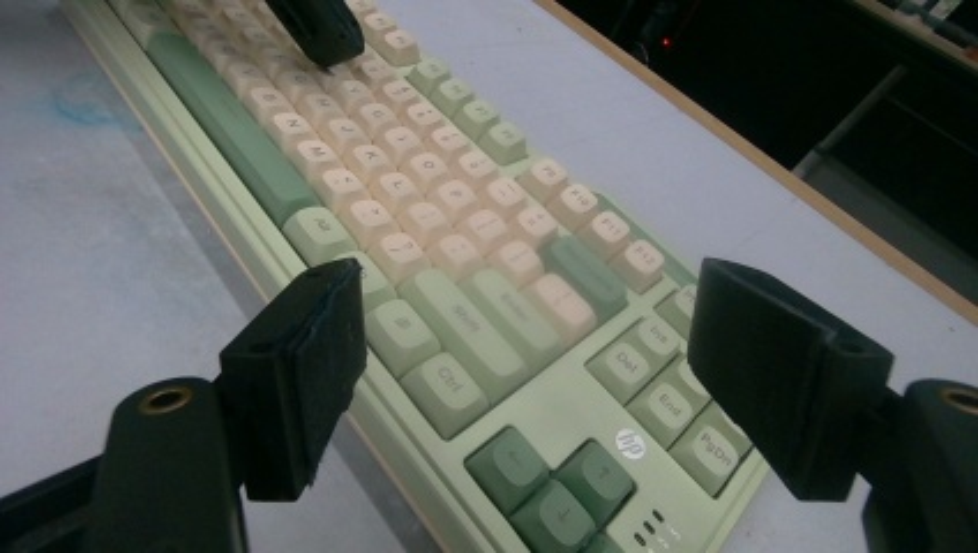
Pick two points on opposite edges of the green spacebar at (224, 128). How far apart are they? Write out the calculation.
Real size ~ 1.8 cm
Edges: (211, 139), (247, 111)
Apparent size = sqrt((247 - 211)**2 + (139 - 111)**2) = 46 px
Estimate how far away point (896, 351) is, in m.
0.297
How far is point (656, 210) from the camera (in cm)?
31.0
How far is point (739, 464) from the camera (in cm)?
16.5
